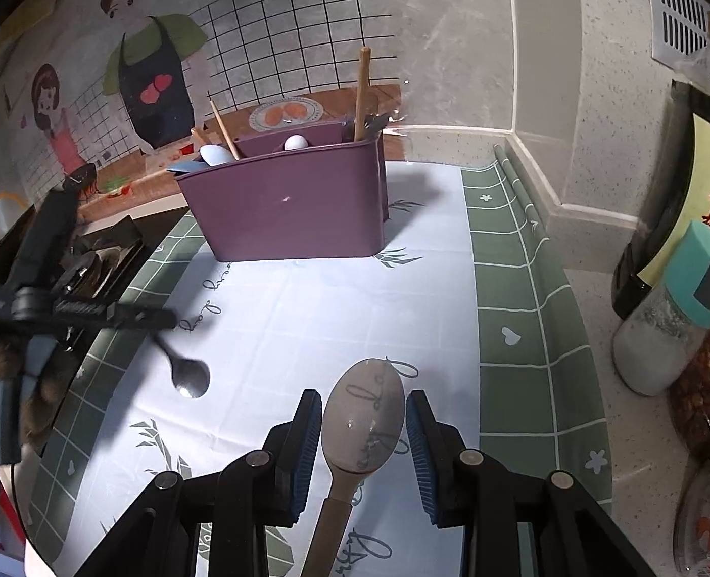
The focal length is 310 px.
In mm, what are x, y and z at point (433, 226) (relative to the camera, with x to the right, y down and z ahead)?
(76, -62, 294)

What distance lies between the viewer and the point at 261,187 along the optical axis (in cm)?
23.7

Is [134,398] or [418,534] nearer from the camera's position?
[418,534]

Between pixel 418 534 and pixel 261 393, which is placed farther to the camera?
pixel 261 393

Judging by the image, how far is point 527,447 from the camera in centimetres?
14.0

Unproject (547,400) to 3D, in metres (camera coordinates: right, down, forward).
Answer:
(0.119, 0.067, 0.156)

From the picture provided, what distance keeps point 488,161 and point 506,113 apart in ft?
0.245

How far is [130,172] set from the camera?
1.633ft

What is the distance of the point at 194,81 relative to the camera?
0.357 metres

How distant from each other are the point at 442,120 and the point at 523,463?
1.284ft

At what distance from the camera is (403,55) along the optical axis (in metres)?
0.304

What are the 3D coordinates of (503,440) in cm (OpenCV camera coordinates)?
(8.5, 8.4, 14.6)

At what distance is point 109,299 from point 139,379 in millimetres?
166

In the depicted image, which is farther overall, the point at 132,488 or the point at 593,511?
the point at 132,488

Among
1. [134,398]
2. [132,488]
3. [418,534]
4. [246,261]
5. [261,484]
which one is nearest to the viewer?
[261,484]

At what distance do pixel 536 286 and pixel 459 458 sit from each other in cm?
18.8

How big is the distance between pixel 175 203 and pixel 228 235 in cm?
29.5

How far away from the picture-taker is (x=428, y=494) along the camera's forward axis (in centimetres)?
7.0

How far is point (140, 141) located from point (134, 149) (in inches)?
1.17

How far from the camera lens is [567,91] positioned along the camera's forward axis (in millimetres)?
162

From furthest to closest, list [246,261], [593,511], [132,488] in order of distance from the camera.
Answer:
[246,261], [132,488], [593,511]

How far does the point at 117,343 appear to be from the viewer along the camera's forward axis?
25.2cm

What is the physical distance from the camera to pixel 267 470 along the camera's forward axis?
7.0 centimetres
